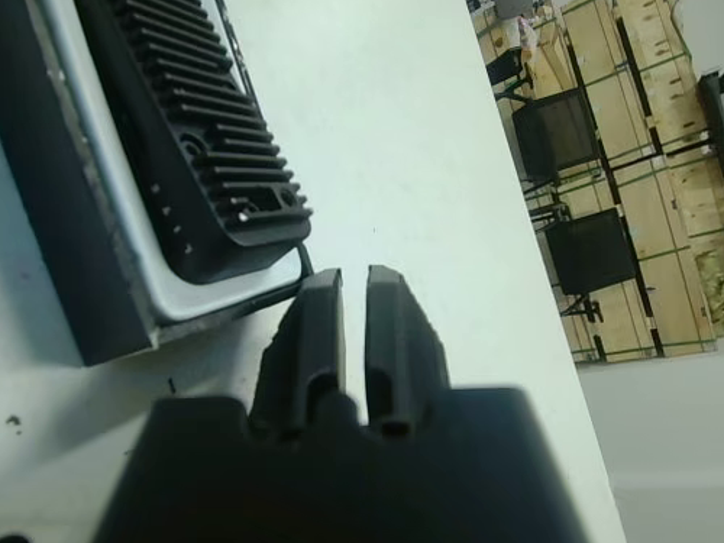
Can you tell how far the spot at (663, 406) is from the camera? In m, please. 2.39
Estimate depth: the spot at (707, 522). In m, please. 2.27
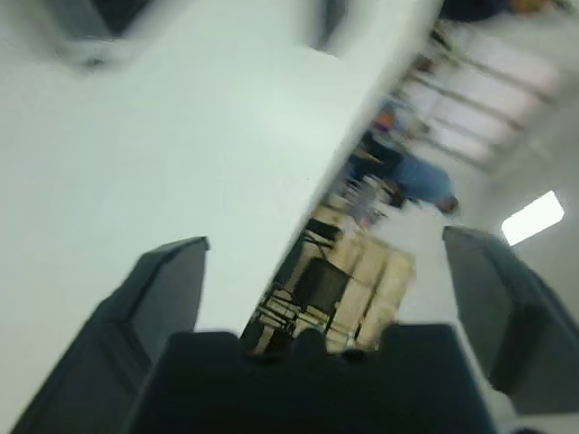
Can you tell how far the spot at (142, 149) is from the camera? In m, please. 0.21
Estimate depth: the spot at (63, 260). In m, please. 0.18
